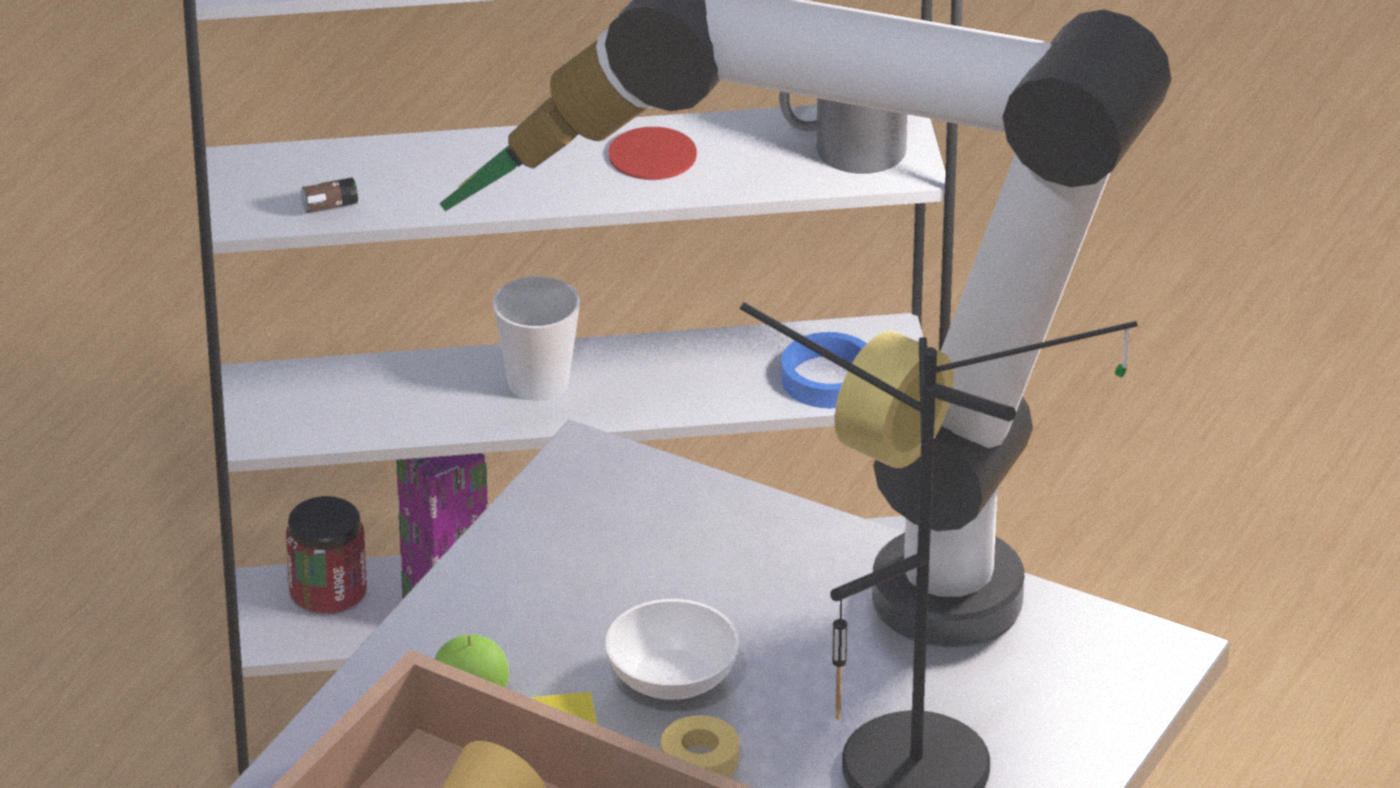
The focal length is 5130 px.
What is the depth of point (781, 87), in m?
4.270
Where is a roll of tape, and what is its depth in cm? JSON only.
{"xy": [881, 412], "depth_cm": 417.3}
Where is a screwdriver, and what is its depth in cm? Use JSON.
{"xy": [839, 657], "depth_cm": 411.2}
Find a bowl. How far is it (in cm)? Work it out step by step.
Position in the image: (672, 648)
Endpoints: (607, 649), (737, 649)
Apparent size = 737 - 607 = 130 px
Physical size ≈ 11.2 cm
Distance = focal length × physical size / apparent size = 5130 × 11.2 / 130 = 442.0 cm
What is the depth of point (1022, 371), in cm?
428.8
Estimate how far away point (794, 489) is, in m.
5.866
